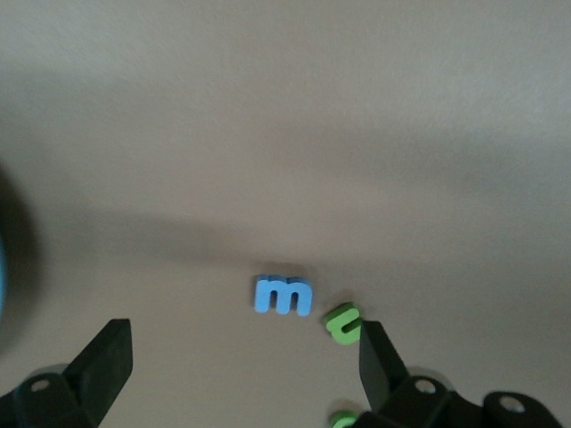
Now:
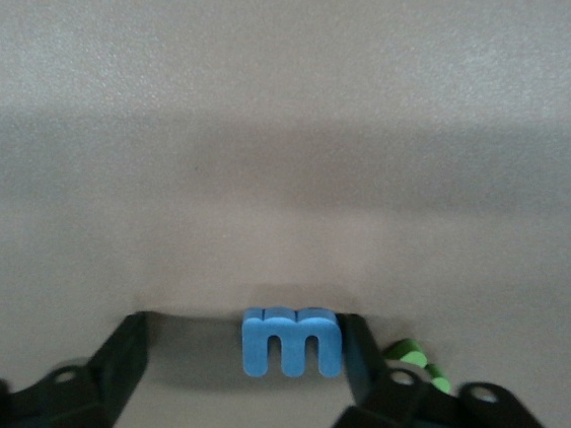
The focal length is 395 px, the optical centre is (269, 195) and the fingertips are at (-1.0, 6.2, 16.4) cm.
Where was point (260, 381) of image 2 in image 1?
[261, 315]
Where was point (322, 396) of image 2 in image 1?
[295, 326]
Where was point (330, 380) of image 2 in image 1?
[301, 318]
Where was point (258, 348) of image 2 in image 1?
[264, 296]
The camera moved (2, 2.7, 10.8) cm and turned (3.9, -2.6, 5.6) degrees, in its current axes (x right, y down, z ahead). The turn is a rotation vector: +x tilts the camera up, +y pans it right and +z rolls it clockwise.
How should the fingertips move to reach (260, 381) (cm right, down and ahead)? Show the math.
Same point in image 1: (261, 315)
Lens distortion: small
Without the rotation = (261, 315) rotated by (-3.9, 2.6, -5.6) degrees = (292, 344)
Parallax in y = 344 - 381 = -37 px
Pixels from centre = 344 - 195 = 149 px
Depth = (focal length * move down - pixels from centre * move ahead) / parallax = (395 * 2.7 - 149 * 10.8) / (-37) = (1066.5 - 1609.2) / (-37) = -542.7 / (-37) = 14.7 cm
Right of the camera = (x - centre x) * depth / focal length = (260 - 269) * 14.7 / 395 = -0.3 cm
Down from the camera = (y - centre y) * depth / focal length = (381 - 195) * 14.7 / 395 = 6.9 cm
From the fingertips = (right, down, depth) - fingertips = (-0.3, 6.9, 14.7) - (-1.0, 6.2, 16.4) = (0.7, 0.7, -1.7) cm
Between the fingers? yes
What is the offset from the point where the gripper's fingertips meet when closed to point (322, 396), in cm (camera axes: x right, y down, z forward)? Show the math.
Same point in image 1: (295, 326)
Lens distortion: small
Without the rotation = (295, 326) rotated by (-3.9, 2.6, -5.6) degrees = (328, 353)
Parallax in y = 353 - 396 = -43 px
Pixels from centre = 353 - 195 = 158 px
Depth = (focal length * move down - pixels from centre * move ahead) / parallax = (395 * 2.7 - 158 * 10.8) / (-43) = (1066.5 - 1706.4) / (-43) = -639.9 / (-43) = 14.9 cm
Right of the camera = (x - centre x) * depth / focal length = (322 - 269) * 14.9 / 395 = 2.0 cm
Down from the camera = (y - centre y) * depth / focal length = (396 - 195) * 14.9 / 395 = 7.6 cm
From the fingertips = (right, down, depth) - fingertips = (2.0, 7.6, 14.9) - (-1.0, 6.2, 16.4) = (3.0, 1.4, -1.5) cm
Between the fingers? maybe
